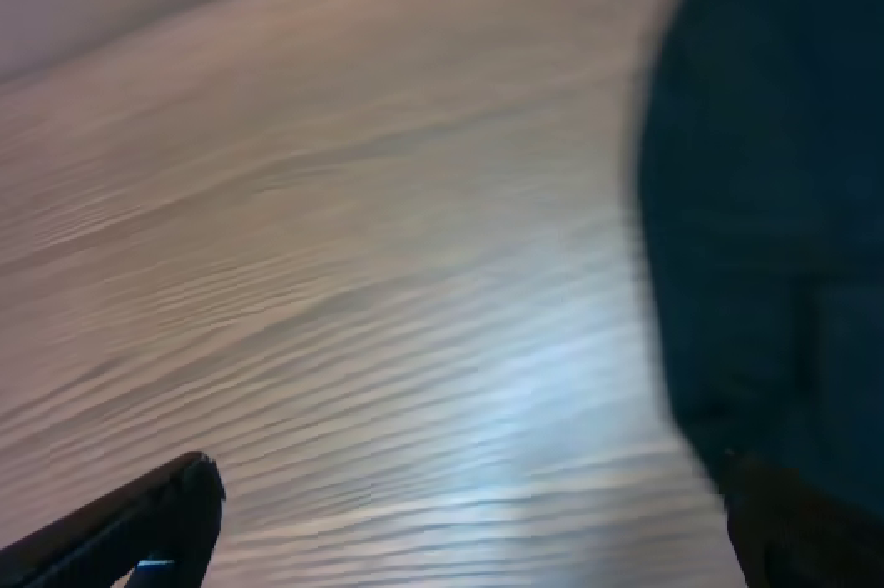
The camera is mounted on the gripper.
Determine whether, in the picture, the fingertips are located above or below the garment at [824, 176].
below
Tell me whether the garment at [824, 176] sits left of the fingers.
nope
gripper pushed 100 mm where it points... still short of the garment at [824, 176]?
yep
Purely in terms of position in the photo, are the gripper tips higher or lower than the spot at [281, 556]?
higher
